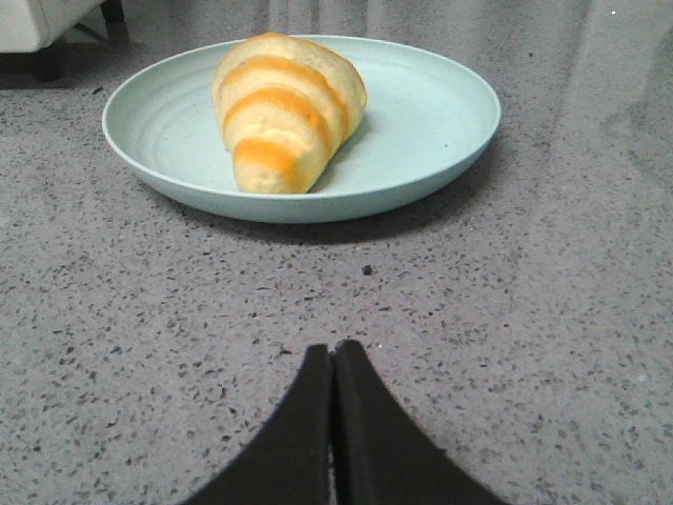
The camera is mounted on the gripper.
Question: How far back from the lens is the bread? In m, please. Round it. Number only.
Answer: 0.24

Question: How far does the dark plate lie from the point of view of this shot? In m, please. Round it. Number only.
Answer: not in this picture

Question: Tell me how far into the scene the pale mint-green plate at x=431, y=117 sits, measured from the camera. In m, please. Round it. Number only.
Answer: 0.31

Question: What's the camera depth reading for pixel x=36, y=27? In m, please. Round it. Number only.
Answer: 0.32

